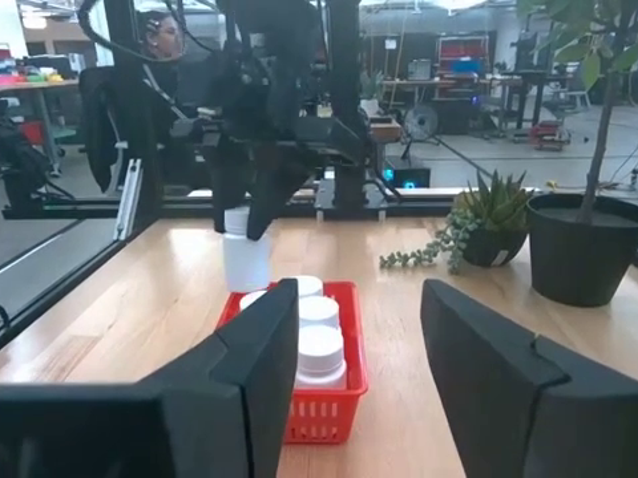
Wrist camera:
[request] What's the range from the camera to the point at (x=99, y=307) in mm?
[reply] 479 mm
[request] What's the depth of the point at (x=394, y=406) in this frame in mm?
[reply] 331 mm
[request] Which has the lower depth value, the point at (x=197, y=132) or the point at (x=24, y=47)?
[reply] the point at (x=197, y=132)
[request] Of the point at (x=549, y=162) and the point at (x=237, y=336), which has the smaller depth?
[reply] the point at (x=237, y=336)
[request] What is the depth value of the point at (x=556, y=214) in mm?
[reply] 495 mm
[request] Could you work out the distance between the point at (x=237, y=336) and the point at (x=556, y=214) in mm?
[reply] 511 mm
